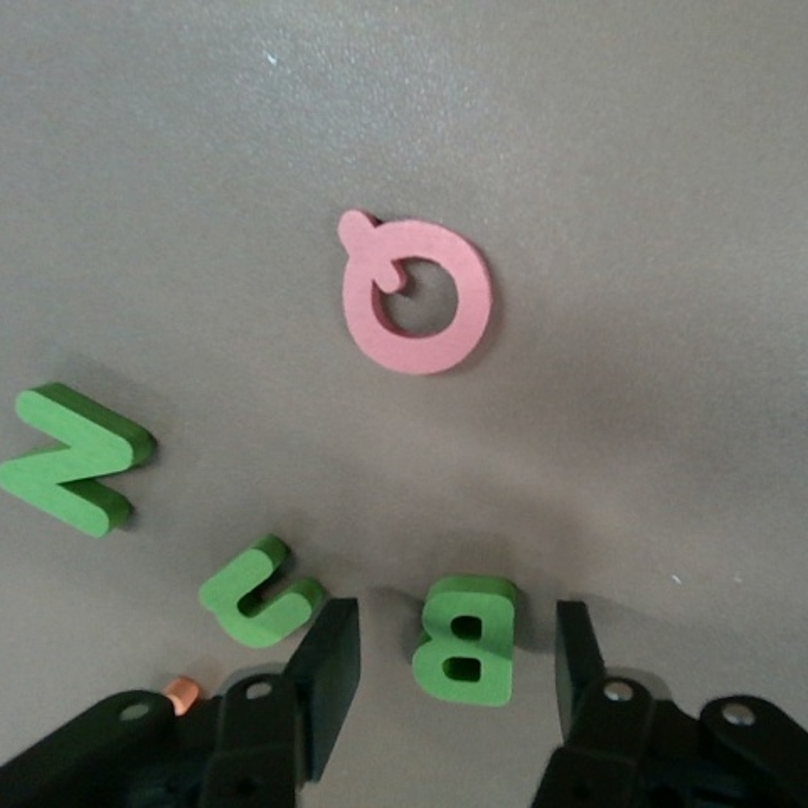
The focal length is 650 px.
Question: What is the depth value of the pink letter? Answer in cm. Digits only.
Answer: 13.7

Question: What does the pink letter measure across? Answer in cm. Digits only.
Answer: 3.2

